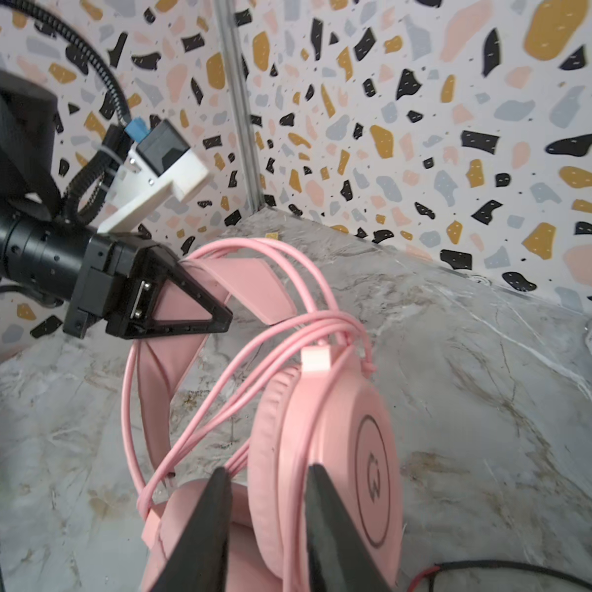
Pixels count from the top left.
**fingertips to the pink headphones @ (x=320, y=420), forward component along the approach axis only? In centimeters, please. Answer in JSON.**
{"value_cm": 2.8}

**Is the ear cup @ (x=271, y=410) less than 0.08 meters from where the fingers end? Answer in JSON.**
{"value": true}

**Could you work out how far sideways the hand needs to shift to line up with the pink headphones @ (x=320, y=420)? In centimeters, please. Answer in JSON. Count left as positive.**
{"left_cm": -2.1}

